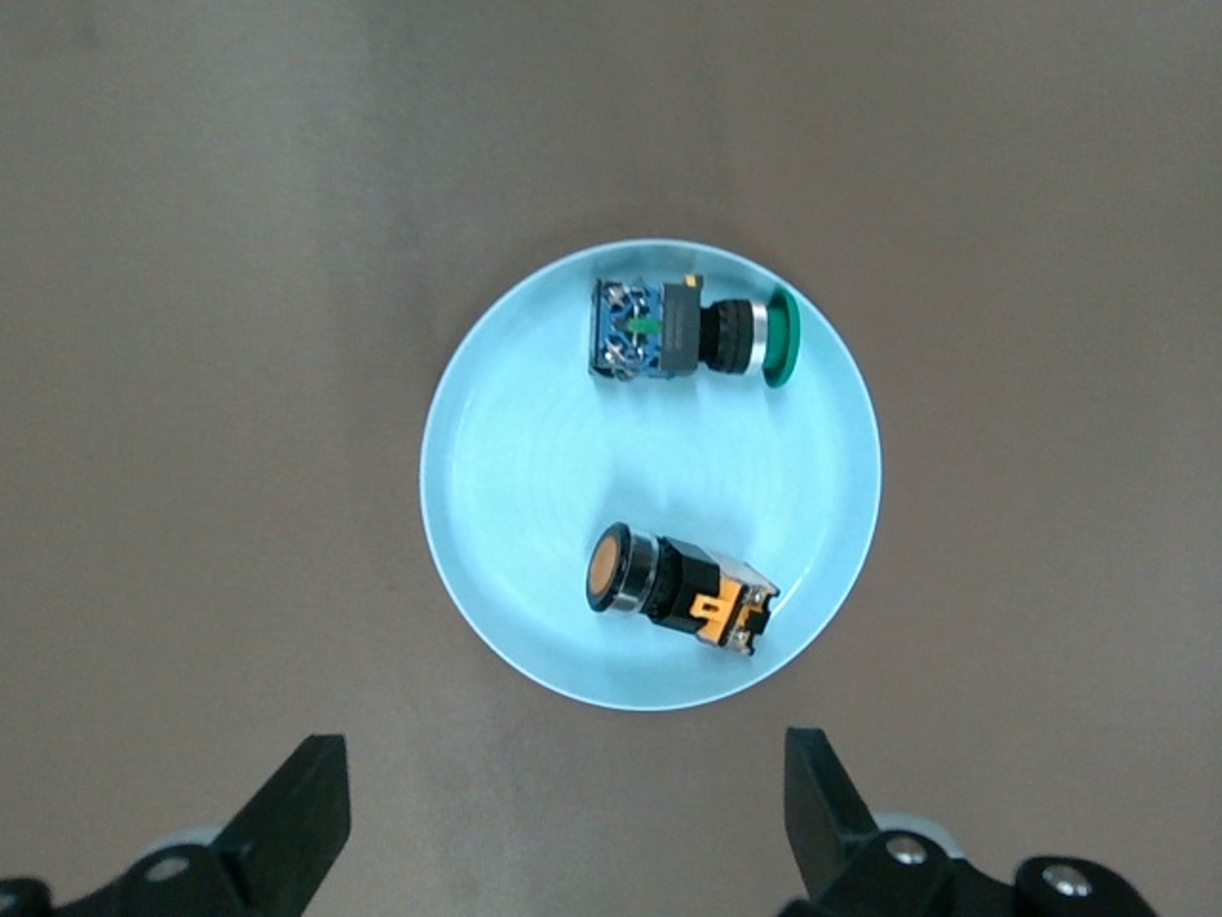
Is the light blue plate at (533, 476) more than 9 centimetres wide from edge to edge?
A) Yes
B) No
A
i want the light blue plate at (533, 476) where the orange switch at (680, 591) is. how far left/right, up/down and forward/back in camera terms?
A) left 5.6 centimetres, up 4.1 centimetres, back 2.6 centimetres
B) right 5.6 centimetres, up 4.1 centimetres, back 2.6 centimetres
C) left 5.6 centimetres, down 4.1 centimetres, back 2.6 centimetres
D) right 5.6 centimetres, down 4.1 centimetres, back 2.6 centimetres
D
